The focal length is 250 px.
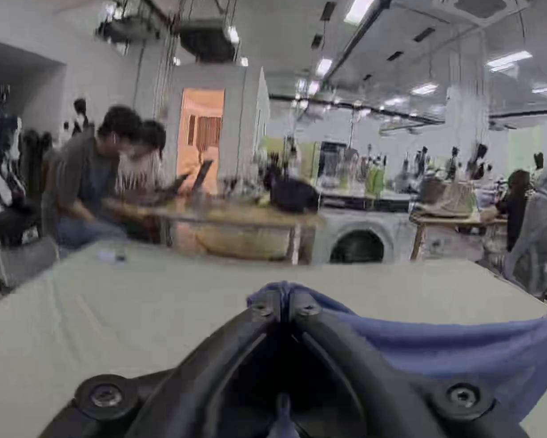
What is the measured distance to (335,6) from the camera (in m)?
4.943

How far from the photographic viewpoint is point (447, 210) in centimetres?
142.5

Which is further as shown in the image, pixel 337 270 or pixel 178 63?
pixel 178 63

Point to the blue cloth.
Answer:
(455, 343)

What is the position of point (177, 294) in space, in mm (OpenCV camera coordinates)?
(-314, 256, 781)

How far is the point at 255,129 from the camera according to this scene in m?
5.998

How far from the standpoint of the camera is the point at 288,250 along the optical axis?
1.532 metres

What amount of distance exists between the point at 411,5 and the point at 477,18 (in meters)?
3.394

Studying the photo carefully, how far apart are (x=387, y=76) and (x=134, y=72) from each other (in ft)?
26.630

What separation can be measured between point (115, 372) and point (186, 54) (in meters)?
6.756

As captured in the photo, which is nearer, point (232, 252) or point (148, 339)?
point (148, 339)

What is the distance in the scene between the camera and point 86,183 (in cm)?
112.9

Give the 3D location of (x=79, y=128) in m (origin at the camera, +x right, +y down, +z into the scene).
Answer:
(-2.623, -1.100, 2.604)

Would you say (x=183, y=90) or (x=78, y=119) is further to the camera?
(x=183, y=90)

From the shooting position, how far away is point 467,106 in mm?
4797

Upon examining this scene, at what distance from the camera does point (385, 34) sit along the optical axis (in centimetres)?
589.7

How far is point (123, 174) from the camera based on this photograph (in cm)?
151.6

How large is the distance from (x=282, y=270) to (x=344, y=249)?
57.8 centimetres
